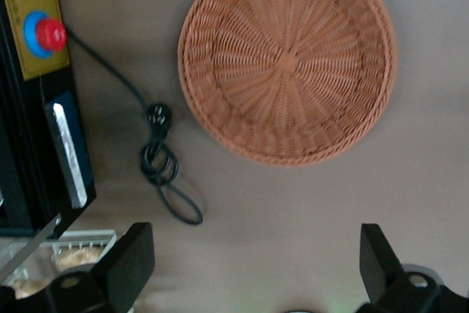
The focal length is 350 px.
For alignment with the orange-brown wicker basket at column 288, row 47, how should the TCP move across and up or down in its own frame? Go 18 mm right and 91 mm up.
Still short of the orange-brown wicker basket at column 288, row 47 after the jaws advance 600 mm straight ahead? Nope.
